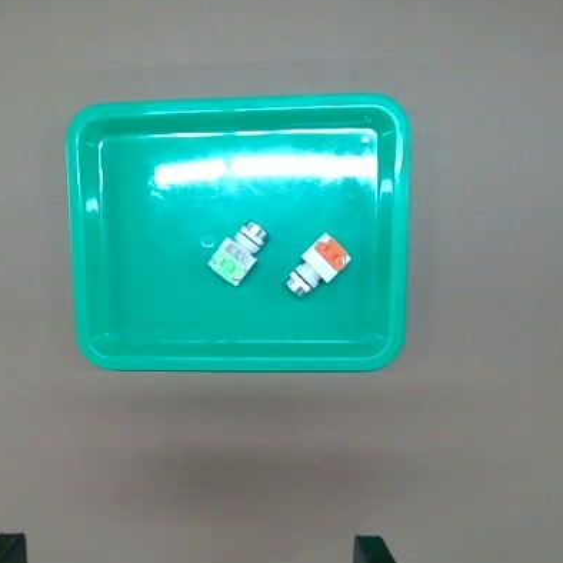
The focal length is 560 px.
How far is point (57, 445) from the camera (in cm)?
61.8
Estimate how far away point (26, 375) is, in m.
0.609
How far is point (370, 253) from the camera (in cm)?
55.8
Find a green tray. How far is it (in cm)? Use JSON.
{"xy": [167, 176], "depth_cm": 56.4}
